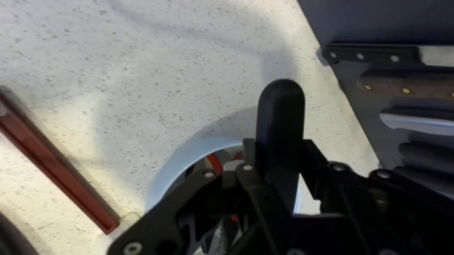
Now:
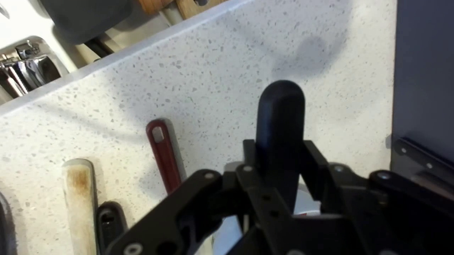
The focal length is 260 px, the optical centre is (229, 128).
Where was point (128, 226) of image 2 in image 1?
[27, 231]
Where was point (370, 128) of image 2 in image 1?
[293, 42]
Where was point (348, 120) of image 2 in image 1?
[258, 38]
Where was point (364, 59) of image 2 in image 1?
out of view
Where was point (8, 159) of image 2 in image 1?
out of view
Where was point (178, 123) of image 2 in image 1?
[25, 85]
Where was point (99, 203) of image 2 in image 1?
out of view
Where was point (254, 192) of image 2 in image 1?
on the gripper
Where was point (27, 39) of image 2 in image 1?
out of view
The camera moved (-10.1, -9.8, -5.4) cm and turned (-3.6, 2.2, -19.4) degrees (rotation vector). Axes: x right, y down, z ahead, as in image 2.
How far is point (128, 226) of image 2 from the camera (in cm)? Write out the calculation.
In image 1: (27, 231)
Lens distortion: small
Without the rotation = (27, 231) rotated by (3.6, -2.2, 19.4) degrees = (-7, 141)
Disparity in x = -7 - 128 = -135 px
Pixels from centre = -7 - 229 = -236 px
Depth = (focal length × move right - pixels from centre × move ahead) / disparity = (260 × (-10.1) - (-236) × (-5.4)) / (-135) = (-2626 - 1274.4) / (-135) = -3900.4 / (-135) = 28.9 cm
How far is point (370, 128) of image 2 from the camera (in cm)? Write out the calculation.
In image 1: (293, 42)
Lens distortion: small
Without the rotation = (293, 42) rotated by (3.6, -2.2, 19.4) degrees = (312, 50)
Disparity in y = 50 - 128 = -78 px
Pixels from centre = 50 - 128 = -78 px
Depth = (focal length × move down - pixels from centre × move ahead) / disparity = (260 × (-9.8) - (-78) × (-5.4)) / (-78) = (-2548 - 421.2) / (-78) = -2969.2 / (-78) = 38.1 cm
